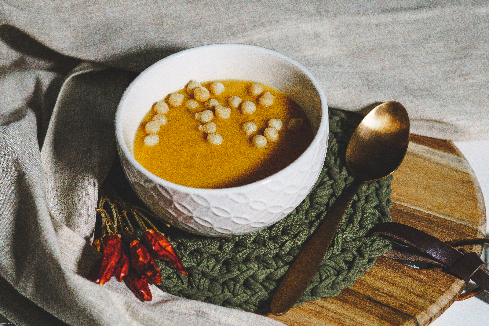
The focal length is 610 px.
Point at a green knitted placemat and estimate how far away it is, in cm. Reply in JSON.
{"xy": [285, 240], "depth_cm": 43.5}
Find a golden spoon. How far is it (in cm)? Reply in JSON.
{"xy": [364, 167], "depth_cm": 47.5}
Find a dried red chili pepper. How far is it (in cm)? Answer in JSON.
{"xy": [110, 257], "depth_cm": 40.7}
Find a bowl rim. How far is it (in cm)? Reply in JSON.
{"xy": [226, 189], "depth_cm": 37.3}
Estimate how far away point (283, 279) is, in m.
0.418
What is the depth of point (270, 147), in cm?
42.7
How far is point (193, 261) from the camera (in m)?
0.430
